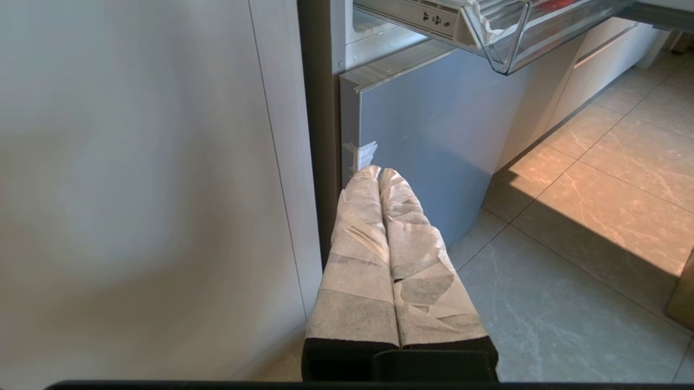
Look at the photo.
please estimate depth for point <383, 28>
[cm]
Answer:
About 55.2 centimetres from the camera.
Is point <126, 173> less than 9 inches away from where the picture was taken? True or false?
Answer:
False
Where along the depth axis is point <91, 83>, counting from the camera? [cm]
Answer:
34.0 centimetres from the camera.
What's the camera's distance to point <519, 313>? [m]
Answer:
That's 1.091 metres.
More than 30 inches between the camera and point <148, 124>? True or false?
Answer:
False
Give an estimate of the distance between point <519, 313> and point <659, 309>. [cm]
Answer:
Roughly 44.7 centimetres in a straight line.
